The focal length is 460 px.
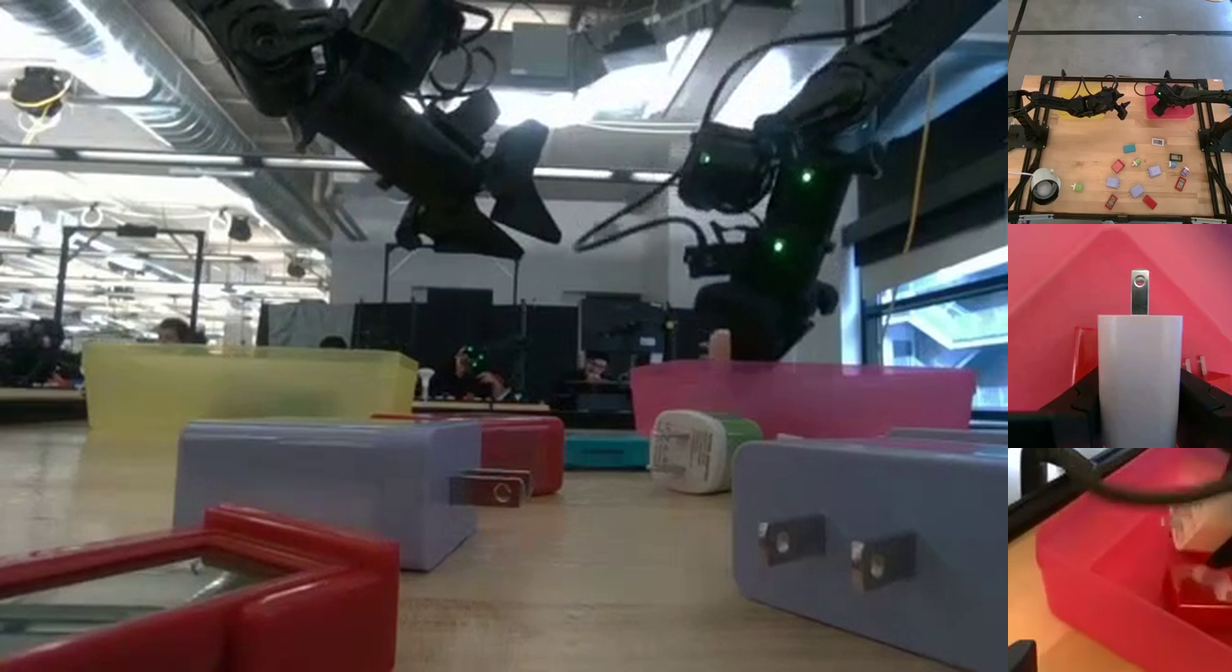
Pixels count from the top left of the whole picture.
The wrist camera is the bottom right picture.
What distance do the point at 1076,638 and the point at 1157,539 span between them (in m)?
0.13

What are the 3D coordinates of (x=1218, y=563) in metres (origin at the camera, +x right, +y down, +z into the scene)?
(0.066, 0.003, 0.317)

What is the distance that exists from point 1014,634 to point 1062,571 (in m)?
0.06

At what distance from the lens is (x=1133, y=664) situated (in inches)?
12.13

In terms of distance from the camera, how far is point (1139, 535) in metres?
0.41

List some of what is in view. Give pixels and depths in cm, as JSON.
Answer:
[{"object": "red block", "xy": [1207, 604], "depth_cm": 32.4}]

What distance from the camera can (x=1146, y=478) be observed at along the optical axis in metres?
0.42

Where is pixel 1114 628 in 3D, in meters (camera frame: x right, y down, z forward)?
(-0.004, 0.044, 0.294)

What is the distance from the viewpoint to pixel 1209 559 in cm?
32.5

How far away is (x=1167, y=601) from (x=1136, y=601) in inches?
3.32

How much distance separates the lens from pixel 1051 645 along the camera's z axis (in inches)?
12.32

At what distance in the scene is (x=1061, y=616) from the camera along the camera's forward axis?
1.064 ft

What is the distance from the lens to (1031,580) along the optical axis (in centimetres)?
35.7

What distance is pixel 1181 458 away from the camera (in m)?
0.47

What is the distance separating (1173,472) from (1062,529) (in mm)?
179
